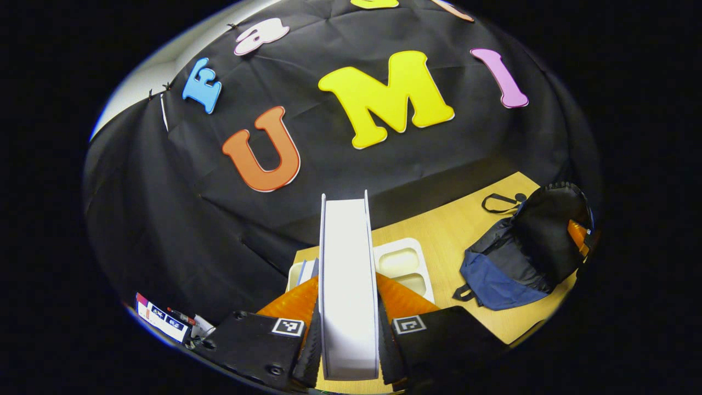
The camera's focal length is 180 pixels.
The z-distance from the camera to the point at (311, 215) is 26 inches.
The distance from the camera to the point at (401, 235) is 23 inches.
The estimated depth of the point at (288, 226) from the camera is 27 inches.
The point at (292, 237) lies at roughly 29 inches from the camera.
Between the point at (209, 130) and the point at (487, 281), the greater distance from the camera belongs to the point at (209, 130).
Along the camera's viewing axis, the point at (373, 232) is 27 inches out.
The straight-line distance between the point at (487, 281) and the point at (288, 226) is 28 inches.
